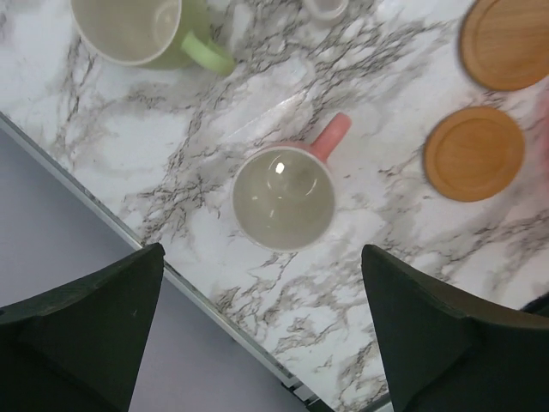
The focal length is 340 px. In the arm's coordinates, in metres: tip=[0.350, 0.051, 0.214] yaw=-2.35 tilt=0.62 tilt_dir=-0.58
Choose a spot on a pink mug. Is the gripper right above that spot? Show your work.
Pink mug: pixel (283, 186)
Spot straight below the gripper: (299, 176)
Error right in the image ≈ -0.016 m
Error up in the image ≈ -0.011 m
Image right, in the arm's axes = (cos(yaw), sin(yaw)) = (cos(-2.35), sin(-2.35)) = (-0.703, -0.711)
Image up, in the arm's axes = (-sin(yaw), cos(yaw)) = (0.711, -0.703)
Move = error right * image right + error up * image up = -0.016 * (-0.703, -0.711) + (-0.011) * (0.711, -0.703) = (0.003, 0.019) m
Goal = tip + move = (0.350, 0.051) + (0.003, 0.019) = (0.353, 0.070) m
Distance to move = sqrt(0.003^2 + 0.019^2) = 0.019 m
Lined up (within 0.02 m)? 0.019 < 0.02, so yes
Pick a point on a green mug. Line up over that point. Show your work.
Green mug: pixel (146, 33)
Spot straight below the gripper: (299, 176)
Error right in the image ≈ -0.133 m
Error up in the image ≈ 0.130 m
Image right, in the arm's axes = (cos(yaw), sin(yaw)) = (cos(-2.35), sin(-2.35)) = (-0.703, -0.711)
Image up, in the arm's axes = (-sin(yaw), cos(yaw)) = (0.711, -0.703)
Move = error right * image right + error up * image up = -0.133 * (-0.703, -0.711) + 0.130 * (0.711, -0.703) = (0.186, 0.003) m
Goal = tip + move = (0.350, 0.051) + (0.186, 0.003) = (0.536, 0.054) m
Distance to move = sqrt(0.186^2 + 0.003^2) = 0.186 m
Lined up already (within 0.02 m)? 0.186 >= 0.02, so no
